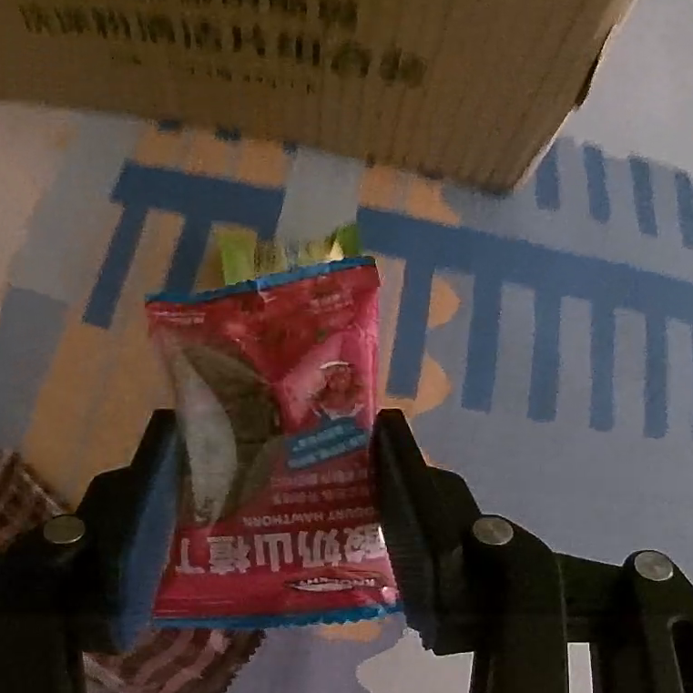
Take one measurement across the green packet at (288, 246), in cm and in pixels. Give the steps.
Physical size ≈ 4.4 cm
Opposite edges: (220, 260), (357, 232)
Apparent size = √((357 - 220)² + (260 - 232)²) = 140 px
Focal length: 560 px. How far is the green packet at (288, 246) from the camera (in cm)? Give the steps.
Distance from the camera = focal length × physical size / apparent size = 560 × 4.4 / 140 = 17.6 cm
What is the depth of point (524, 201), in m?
0.192
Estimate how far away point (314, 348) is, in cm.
11.5
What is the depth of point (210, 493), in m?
0.104
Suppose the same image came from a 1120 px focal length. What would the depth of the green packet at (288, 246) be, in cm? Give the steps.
Distance from the camera = focal length × physical size / apparent size = 1120 × 4.4 / 140 = 35.2 cm
